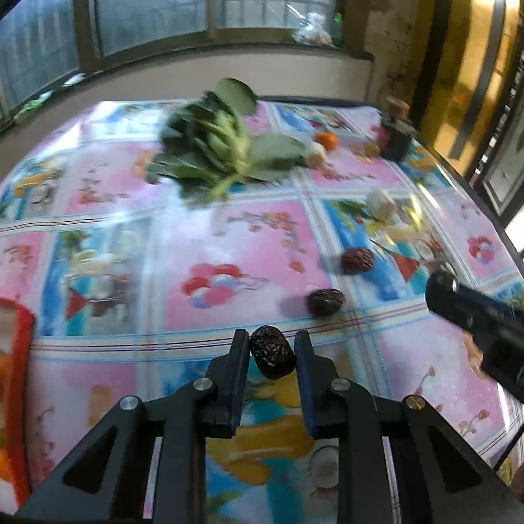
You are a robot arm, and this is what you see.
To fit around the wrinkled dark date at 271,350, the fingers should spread 17 mm.
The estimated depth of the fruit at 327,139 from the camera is 272 mm.
